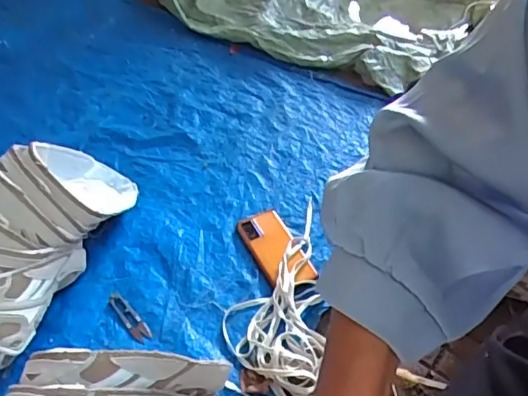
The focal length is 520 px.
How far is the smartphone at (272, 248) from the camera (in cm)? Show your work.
Edges: (253, 215), (298, 283)
Physical span across the view ≈ 13.5 cm
Span in the image = √((298 - 253)² + (283 - 215)²) = 82 px
Distance = focal length × physical span / span in the image = 520 × 13.5 / 82 = 85.6 cm
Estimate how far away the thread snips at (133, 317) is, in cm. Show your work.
Edges: (112, 292), (150, 338)
Physical span across the view ≈ 9.0 cm
Span in the image = √((150 - 112)² + (338 - 292)²) = 60 px
Distance = focal length × physical span / span in the image = 520 × 9.0 / 60 = 78.0 cm
